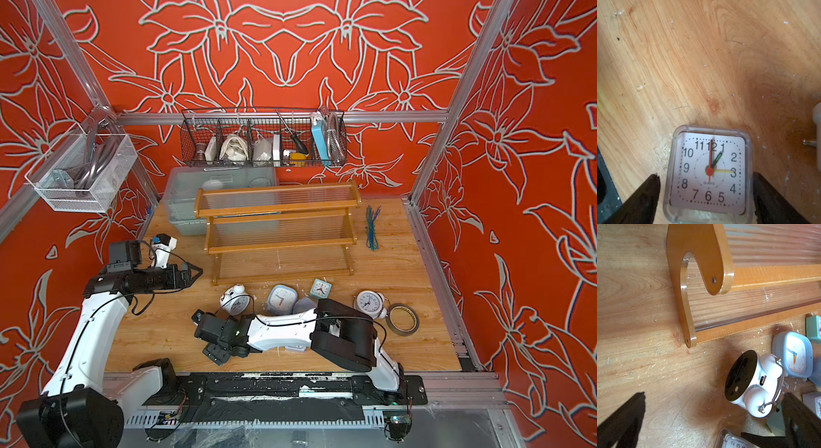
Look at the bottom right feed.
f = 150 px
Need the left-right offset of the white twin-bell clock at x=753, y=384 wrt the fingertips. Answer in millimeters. 58mm to the right
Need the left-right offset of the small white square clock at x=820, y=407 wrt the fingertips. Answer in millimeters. 246mm to the right
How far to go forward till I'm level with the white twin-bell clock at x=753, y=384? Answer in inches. 3.1in
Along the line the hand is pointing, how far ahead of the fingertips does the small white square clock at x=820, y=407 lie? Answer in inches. 5.7in
